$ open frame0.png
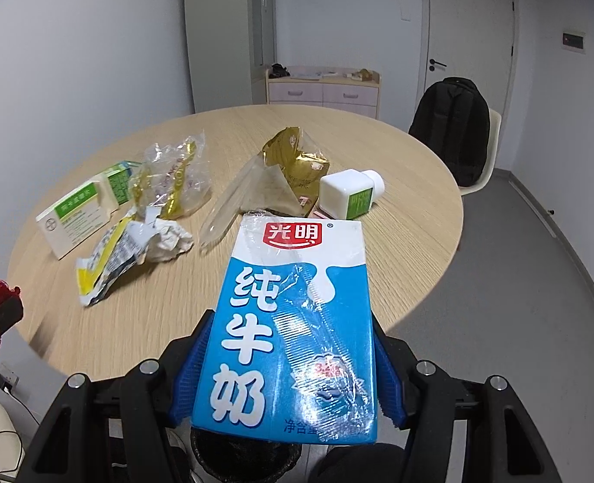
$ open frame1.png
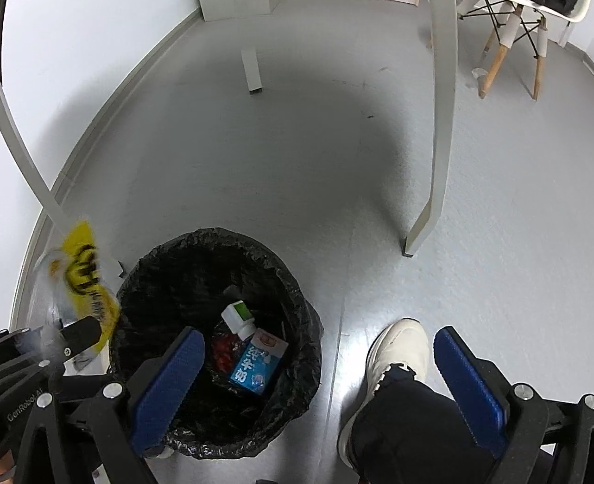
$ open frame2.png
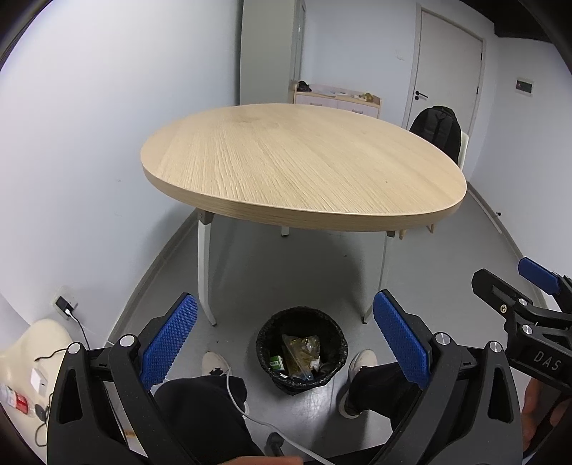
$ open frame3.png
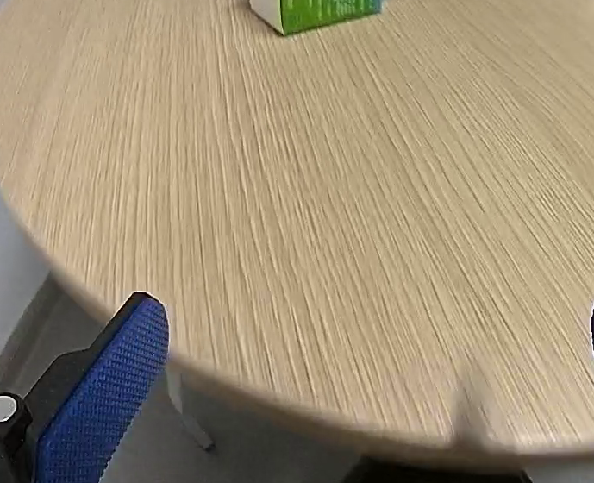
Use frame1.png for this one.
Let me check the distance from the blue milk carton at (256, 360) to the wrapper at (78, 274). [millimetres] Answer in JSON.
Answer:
{"result_mm": 358}
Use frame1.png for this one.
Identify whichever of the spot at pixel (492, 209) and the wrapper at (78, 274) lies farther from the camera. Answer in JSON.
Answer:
{"result": "spot at pixel (492, 209)"}
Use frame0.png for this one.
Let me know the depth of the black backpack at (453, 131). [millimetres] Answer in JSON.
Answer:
{"result_mm": 857}
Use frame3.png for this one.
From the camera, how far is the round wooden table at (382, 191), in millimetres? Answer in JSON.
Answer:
{"result_mm": 213}
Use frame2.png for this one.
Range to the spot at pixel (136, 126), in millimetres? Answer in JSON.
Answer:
{"result_mm": 661}
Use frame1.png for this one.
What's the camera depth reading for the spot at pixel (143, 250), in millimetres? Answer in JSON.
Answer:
{"result_mm": 612}
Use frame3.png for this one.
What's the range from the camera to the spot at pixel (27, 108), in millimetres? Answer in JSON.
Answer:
{"result_mm": 259}
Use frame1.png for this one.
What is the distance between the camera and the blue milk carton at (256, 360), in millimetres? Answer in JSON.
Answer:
{"result_mm": 447}
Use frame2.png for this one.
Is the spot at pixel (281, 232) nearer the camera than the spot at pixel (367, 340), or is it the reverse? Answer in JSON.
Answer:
{"result": "spot at pixel (367, 340)"}
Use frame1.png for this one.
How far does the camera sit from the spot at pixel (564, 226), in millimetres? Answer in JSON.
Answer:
{"result_mm": 541}
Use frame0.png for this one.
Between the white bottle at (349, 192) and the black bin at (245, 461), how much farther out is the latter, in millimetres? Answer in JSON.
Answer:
{"result_mm": 327}
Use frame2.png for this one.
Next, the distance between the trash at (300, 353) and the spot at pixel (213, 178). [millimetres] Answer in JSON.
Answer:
{"result_mm": 631}
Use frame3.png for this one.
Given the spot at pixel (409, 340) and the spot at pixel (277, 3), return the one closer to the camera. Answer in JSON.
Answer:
{"result": "spot at pixel (409, 340)"}
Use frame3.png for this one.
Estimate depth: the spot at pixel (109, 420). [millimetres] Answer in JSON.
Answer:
{"result_mm": 96}
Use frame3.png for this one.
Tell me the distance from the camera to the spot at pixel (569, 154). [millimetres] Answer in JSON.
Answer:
{"result_mm": 223}
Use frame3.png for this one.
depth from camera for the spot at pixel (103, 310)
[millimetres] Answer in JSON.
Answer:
{"result_mm": 183}
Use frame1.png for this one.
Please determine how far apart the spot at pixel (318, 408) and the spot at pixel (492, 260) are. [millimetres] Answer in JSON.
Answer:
{"result_mm": 487}
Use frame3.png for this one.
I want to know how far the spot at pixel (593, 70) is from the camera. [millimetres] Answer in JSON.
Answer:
{"result_mm": 269}
